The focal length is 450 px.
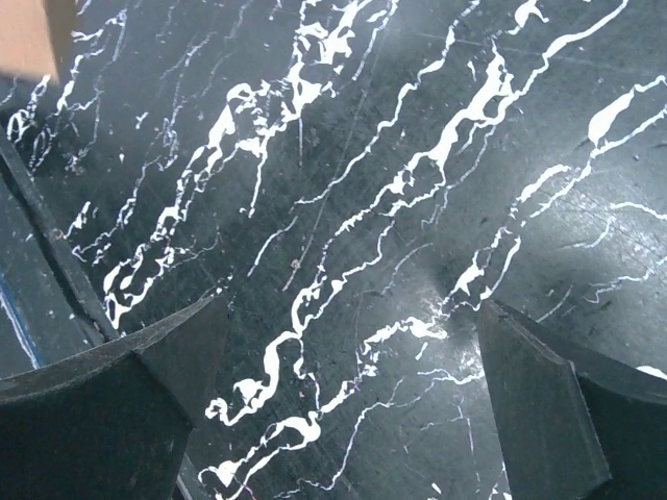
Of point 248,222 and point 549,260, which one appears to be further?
point 248,222

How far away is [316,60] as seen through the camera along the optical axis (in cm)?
28.4

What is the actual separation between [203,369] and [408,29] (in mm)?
215

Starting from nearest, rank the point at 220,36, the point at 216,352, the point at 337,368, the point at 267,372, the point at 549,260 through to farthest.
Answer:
the point at 216,352 → the point at 549,260 → the point at 337,368 → the point at 267,372 → the point at 220,36

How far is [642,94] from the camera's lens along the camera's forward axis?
0.640 feet

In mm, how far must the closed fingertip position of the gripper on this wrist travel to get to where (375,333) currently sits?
116

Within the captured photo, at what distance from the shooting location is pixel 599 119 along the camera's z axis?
0.668 feet

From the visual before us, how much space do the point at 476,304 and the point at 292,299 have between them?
0.381 ft

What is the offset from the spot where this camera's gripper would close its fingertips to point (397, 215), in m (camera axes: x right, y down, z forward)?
(0.031, -0.039, 0.105)

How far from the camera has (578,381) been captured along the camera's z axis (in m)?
0.076

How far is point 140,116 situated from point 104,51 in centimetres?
7.5

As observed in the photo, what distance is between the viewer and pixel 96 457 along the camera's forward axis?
0.269 feet

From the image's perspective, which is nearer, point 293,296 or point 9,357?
point 293,296

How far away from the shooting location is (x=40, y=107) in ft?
1.419

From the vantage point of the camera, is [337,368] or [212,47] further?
[212,47]

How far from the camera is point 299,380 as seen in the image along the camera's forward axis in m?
0.285

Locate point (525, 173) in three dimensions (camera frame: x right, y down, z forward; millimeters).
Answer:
(97, -39, 220)

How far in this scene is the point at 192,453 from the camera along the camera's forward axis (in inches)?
12.94

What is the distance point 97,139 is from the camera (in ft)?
1.282

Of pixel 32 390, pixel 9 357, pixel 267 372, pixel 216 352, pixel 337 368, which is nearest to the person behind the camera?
pixel 32 390

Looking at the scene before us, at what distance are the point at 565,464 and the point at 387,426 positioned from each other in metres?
0.185

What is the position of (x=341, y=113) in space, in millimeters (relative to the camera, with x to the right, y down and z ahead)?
(5, -83, 274)

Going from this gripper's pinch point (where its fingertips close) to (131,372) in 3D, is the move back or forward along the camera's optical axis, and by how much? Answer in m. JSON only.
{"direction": "back", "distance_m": 0.055}

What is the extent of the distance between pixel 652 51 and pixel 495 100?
72 millimetres

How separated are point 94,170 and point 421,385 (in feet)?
1.048

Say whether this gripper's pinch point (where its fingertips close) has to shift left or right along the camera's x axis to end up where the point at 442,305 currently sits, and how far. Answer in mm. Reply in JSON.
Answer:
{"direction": "right", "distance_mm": 54}

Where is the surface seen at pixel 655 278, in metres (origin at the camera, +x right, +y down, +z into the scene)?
(0.145, 0.013, 0.191)
